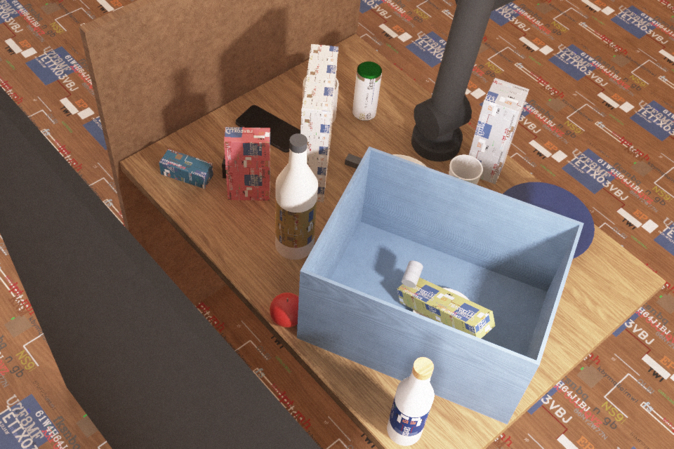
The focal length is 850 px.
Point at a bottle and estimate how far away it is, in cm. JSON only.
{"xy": [295, 203], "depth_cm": 150.9}
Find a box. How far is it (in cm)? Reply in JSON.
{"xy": [447, 308], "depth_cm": 148.6}
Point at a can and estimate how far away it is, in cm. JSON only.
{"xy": [366, 90], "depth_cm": 180.5}
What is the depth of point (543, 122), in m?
2.922
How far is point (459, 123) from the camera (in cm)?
176.5
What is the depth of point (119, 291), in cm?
108.7
